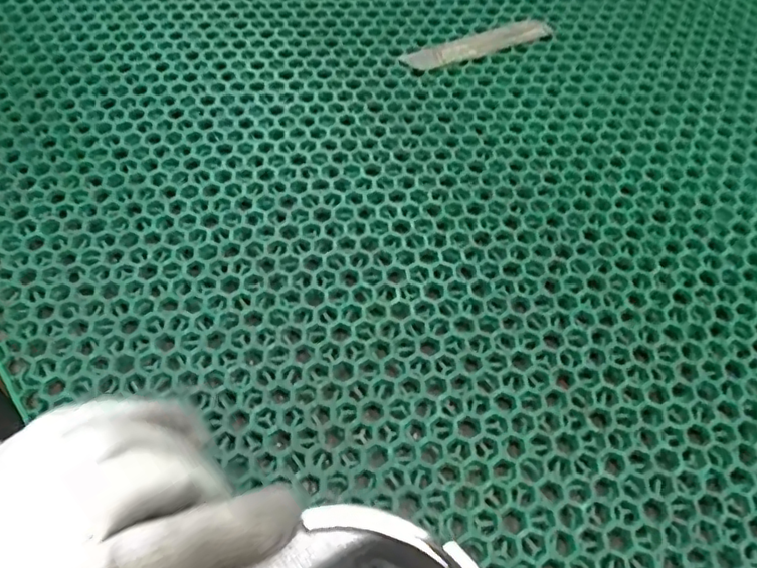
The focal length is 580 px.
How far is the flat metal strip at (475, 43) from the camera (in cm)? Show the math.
Opposite edges: (407, 66), (549, 26)
Actual span: about 9.7 cm
Span in pixels = sqrt((549 - 407)^2 + (66 - 26)^2) = 148 px
Depth = focal length * actual span / span in pixels = 580 * 9.7 / 148 = 38.0 cm
